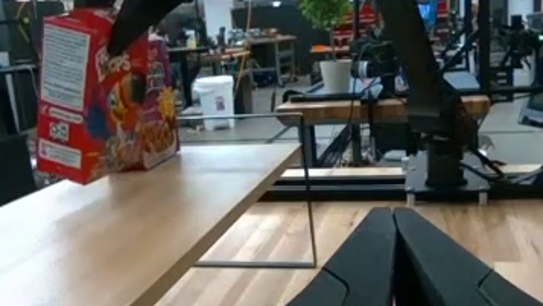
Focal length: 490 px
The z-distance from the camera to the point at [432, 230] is 9 centimetres.
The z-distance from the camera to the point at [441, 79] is 67 centimetres.
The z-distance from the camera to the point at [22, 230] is 36 centimetres.
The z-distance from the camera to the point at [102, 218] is 37 centimetres.
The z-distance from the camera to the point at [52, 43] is 38 centimetres.
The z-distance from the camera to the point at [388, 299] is 6 centimetres.
